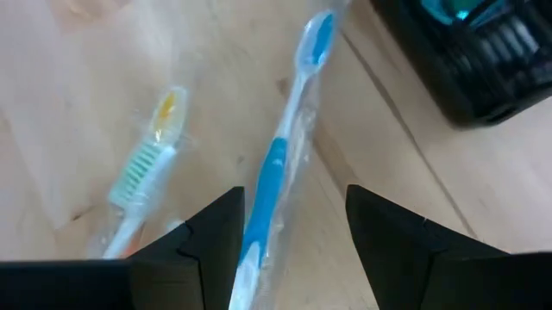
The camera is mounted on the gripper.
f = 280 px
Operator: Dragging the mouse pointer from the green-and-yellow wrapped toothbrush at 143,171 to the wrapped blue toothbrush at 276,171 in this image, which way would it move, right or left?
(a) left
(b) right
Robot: (b)
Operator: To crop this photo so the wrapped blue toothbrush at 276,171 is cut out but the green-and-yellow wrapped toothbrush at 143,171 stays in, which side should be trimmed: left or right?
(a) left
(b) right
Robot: (b)
